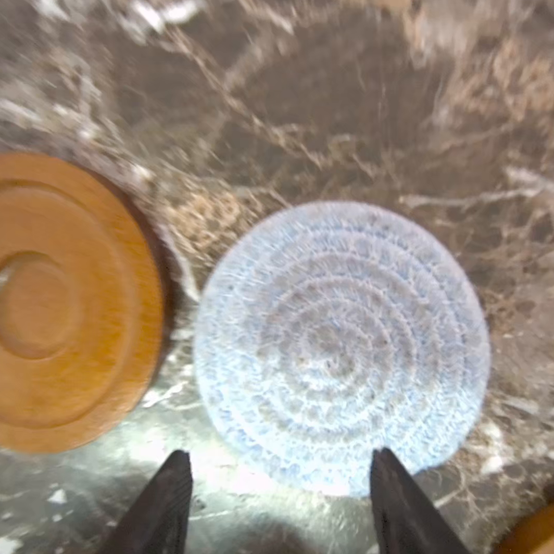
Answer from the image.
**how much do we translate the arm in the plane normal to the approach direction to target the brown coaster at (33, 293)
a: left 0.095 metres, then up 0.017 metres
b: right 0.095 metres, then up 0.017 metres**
a

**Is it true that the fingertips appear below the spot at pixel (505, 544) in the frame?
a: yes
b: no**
b

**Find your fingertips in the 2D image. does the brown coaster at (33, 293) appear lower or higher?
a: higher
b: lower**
a

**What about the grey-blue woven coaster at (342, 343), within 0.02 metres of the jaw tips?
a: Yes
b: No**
b

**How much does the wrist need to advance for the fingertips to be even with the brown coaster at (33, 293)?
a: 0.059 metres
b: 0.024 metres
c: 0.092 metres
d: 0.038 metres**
a

